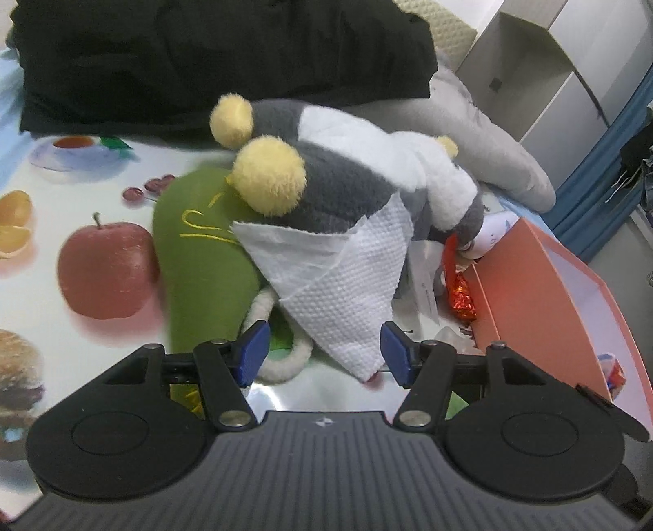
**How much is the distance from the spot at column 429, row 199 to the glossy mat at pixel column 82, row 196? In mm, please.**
around 318 millimeters

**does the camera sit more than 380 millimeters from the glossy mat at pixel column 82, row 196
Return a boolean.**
false

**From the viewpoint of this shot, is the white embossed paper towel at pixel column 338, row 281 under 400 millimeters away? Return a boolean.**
true

